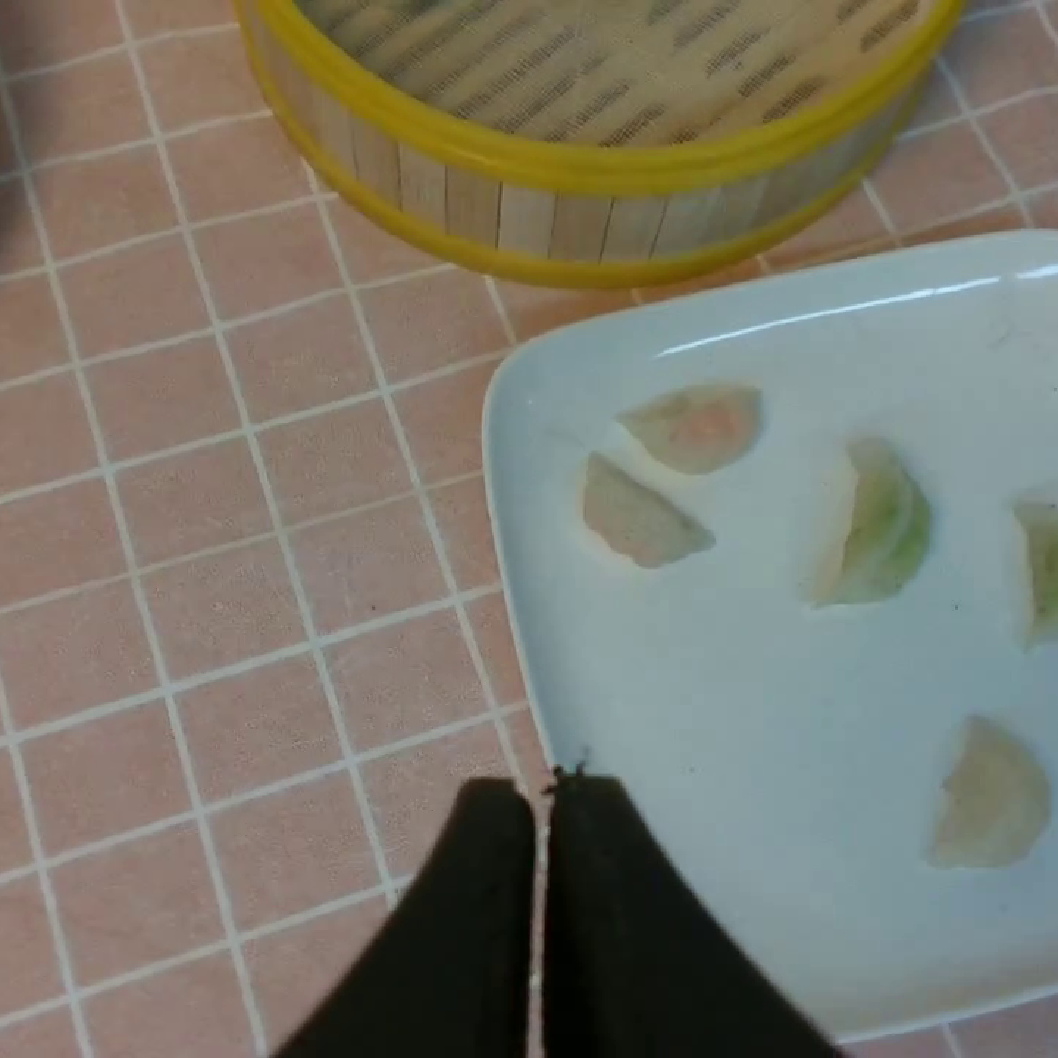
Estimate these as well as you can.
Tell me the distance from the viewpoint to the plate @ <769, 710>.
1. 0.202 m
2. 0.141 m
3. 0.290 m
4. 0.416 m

4.

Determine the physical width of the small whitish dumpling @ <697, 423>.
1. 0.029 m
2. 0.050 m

1.

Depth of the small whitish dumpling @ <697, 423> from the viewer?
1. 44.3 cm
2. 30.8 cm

1.

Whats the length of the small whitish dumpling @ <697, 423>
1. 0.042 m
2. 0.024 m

1.

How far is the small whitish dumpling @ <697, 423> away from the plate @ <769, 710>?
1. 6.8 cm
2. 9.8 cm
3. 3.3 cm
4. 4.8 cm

2.

